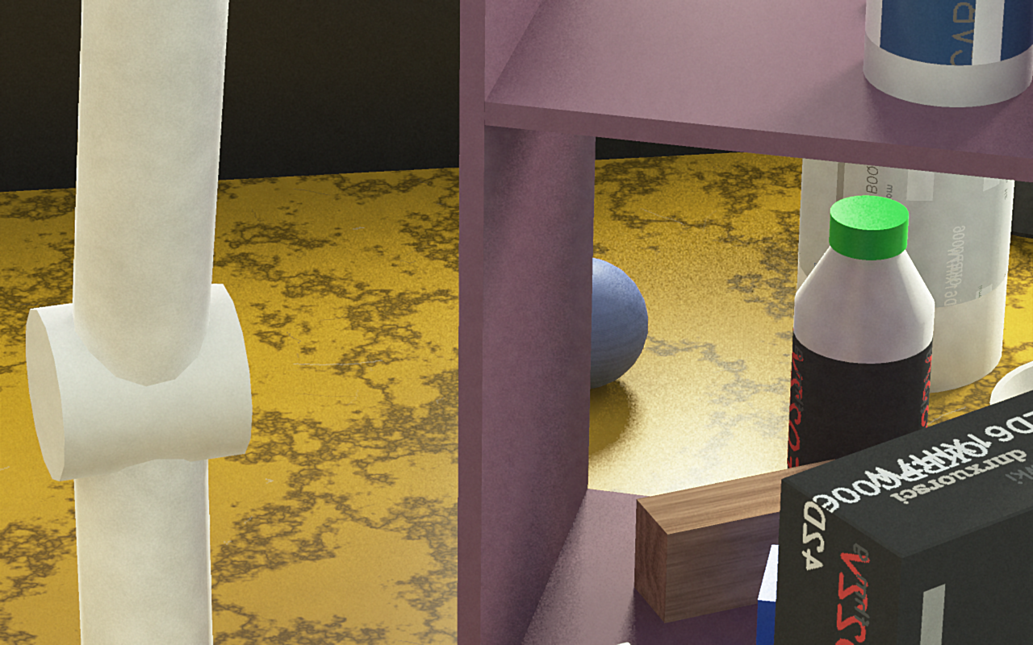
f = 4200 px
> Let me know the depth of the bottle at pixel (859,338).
1.60 m
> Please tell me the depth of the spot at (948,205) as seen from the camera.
1.71 m
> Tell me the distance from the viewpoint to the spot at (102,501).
1.38 m
